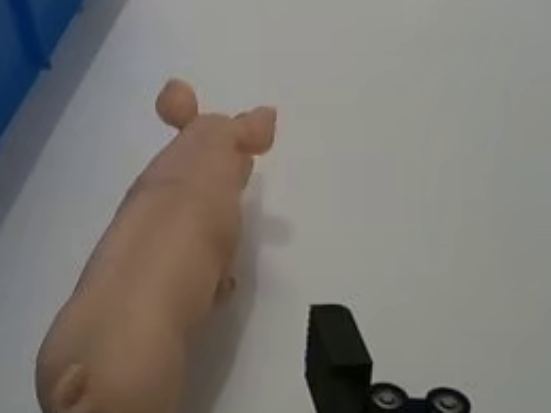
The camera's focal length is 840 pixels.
distance from camera to the surface at (x=381, y=75)?
Answer:
The surface at (x=381, y=75) sits about 266 mm away.
How much distance separates the camera from the surface at (x=328, y=386)?
Answer:
Looks like 167 mm.
Is the surface at (x=186, y=279) more distant from the camera than 100 mm?
Answer:
Yep.
In this picture, how far from the camera is the surface at (x=79, y=94)?
Answer:
Depth: 257 mm.
